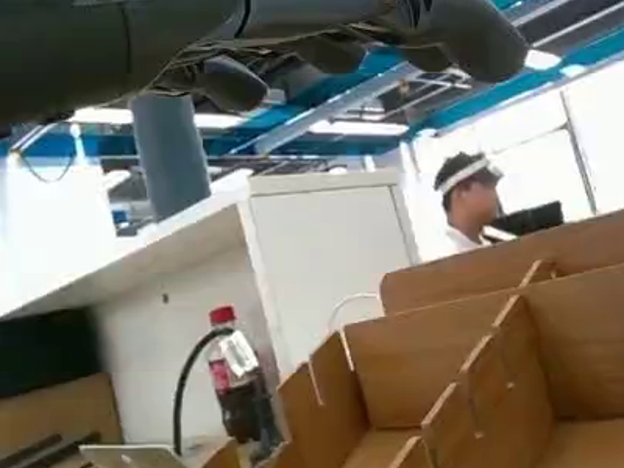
Input: Is point (295, 464) set back farther from the camera than point (495, 390)? Yes or no?
Output: yes
Input: Which is at less depth: point (439, 448) or point (306, 464)?
Output: point (439, 448)
Input: Please report the distance between the lens and point (484, 403). Measure in centimeters. Digits only.
Output: 21.2
Input: Is point (479, 294) located more distant from the camera compared to point (465, 432)? Yes or no?
Output: yes
Input: Can you measure point (306, 464) to point (484, 403) (centimeters)? Digits only.
Output: 9.6
Input: Point (439, 448) is how far from point (465, 432) (centimeters)? Digits only.
Output: 1.4
